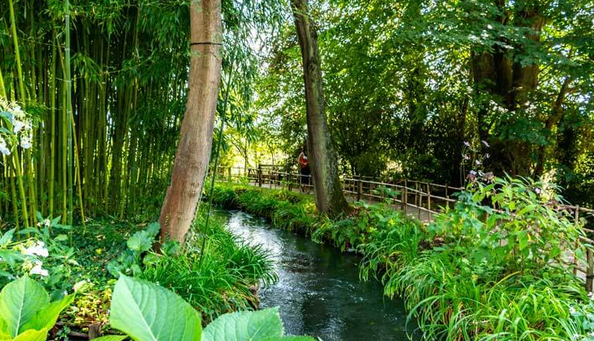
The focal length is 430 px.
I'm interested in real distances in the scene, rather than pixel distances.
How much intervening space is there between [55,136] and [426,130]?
6931 millimetres

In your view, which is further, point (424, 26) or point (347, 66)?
point (347, 66)

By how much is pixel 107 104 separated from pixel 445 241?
3630 millimetres

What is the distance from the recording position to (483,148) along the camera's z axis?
6.90 meters

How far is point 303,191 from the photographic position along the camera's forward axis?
9307 millimetres

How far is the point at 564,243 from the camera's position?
291 cm

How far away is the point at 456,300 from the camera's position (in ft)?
10.1

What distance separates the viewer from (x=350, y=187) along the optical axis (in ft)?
28.9

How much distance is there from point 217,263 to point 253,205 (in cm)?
529

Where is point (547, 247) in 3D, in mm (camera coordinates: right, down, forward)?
(1744, 535, 2983)

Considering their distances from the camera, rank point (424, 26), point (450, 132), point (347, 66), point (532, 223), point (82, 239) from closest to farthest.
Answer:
point (532, 223) < point (82, 239) < point (424, 26) < point (347, 66) < point (450, 132)

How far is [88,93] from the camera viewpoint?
3.78m

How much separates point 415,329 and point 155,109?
2.80 m

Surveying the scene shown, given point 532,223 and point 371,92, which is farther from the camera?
point 371,92

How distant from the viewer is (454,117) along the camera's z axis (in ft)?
27.8

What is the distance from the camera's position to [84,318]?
2332 mm

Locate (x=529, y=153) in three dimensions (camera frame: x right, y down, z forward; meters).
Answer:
(3.56, -0.26, 6.56)

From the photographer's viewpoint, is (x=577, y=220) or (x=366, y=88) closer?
(x=577, y=220)

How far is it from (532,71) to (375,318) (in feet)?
16.4

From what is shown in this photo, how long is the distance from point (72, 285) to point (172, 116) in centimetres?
208

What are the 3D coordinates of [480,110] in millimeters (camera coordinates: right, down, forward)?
(2722, -887, 6340)

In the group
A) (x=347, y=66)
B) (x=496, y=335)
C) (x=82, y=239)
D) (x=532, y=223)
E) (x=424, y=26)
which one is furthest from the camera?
(x=347, y=66)

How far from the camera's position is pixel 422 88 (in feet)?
25.8
